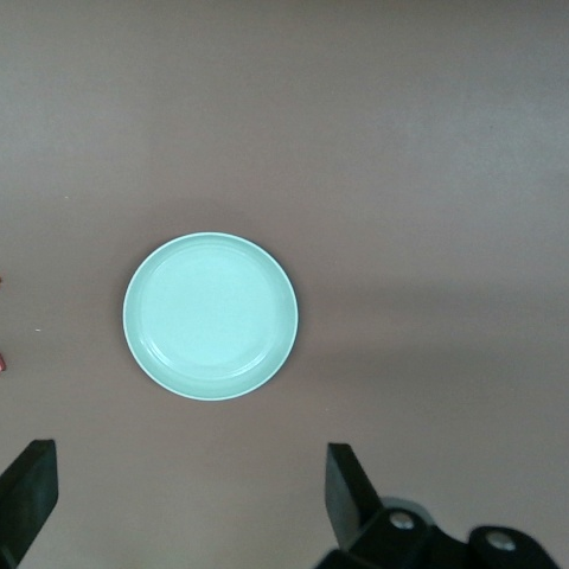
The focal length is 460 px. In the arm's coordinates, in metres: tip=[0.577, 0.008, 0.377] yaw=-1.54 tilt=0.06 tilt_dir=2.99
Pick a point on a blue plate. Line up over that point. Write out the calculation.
Blue plate: pixel (211, 314)
Spot straight below the gripper: (216, 280)
Error right in the image ≈ -0.007 m
Error up in the image ≈ -0.041 m
Image right, in the arm's axes = (cos(yaw), sin(yaw)) = (cos(-1.54), sin(-1.54)) = (0.031, -1.000)
Image up, in the arm's axes = (-sin(yaw), cos(yaw)) = (1.000, 0.031)
Move = error right × image right + error up × image up = -0.007 × (0.031, -1.000) + (-0.041) × (1.000, 0.031) = (-0.041, 0.006) m
New position = tip + move = (0.577, 0.008) + (-0.041, 0.006) = (0.536, 0.014) m
Distance to move = √((-0.041)² + 0.006²) = 0.041 m
Lined up before the move (within 0.02 m)? 0.041 ≥ 0.02, so no
